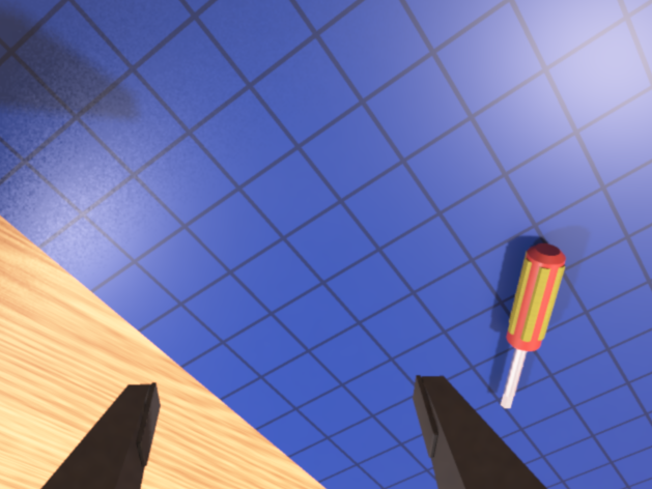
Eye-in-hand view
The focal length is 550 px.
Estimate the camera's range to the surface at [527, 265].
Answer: 27.0cm
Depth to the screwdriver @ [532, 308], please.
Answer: 27.6cm
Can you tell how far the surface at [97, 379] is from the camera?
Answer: 31.1cm
